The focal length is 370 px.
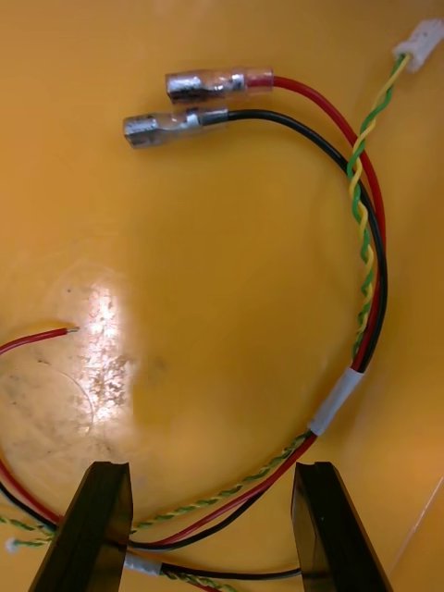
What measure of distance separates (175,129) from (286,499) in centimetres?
11.8

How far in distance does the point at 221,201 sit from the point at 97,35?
4.4 centimetres

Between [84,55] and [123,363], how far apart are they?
0.255ft

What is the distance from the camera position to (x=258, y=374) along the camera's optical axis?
10.6cm

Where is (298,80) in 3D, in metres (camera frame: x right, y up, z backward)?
(0.018, 0.047, -0.079)

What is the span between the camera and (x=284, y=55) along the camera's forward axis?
78 mm

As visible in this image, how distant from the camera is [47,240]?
94 mm

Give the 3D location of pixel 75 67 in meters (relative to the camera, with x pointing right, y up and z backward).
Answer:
(-0.031, 0.051, -0.080)

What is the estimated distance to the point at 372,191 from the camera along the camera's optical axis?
0.086 m

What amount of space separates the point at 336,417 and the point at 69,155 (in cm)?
10.3

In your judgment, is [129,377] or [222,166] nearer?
[222,166]

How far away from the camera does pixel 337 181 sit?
0.087 meters

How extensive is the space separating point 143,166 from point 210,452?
0.289 ft

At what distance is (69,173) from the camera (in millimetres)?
88

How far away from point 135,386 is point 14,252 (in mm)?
50

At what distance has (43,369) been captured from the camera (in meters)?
0.108

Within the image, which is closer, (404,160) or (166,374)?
(404,160)

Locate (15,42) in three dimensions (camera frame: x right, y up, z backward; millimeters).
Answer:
(-43, 55, -79)

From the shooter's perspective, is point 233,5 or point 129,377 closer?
point 233,5

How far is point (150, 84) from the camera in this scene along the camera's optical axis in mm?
81

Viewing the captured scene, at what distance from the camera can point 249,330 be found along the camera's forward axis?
101mm
